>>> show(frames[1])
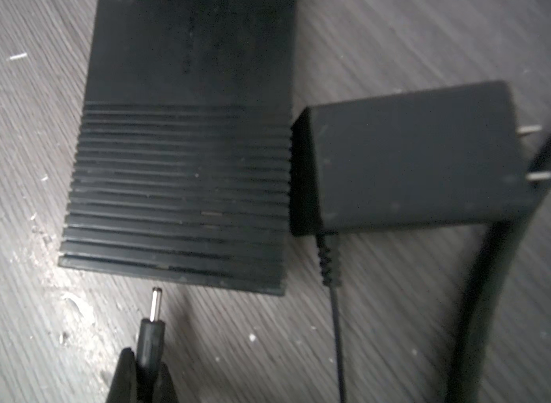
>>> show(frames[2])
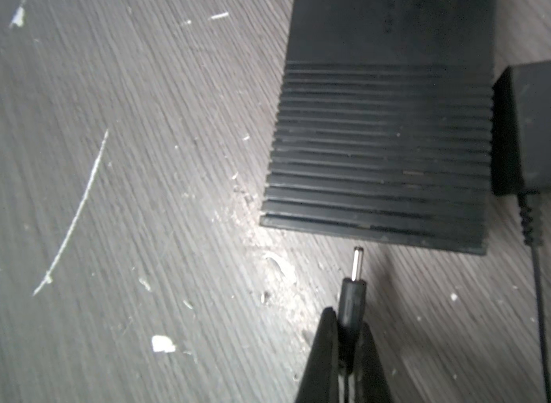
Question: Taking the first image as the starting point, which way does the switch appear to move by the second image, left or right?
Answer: Right

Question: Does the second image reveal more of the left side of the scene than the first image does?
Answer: Yes

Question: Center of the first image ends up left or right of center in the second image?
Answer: Right

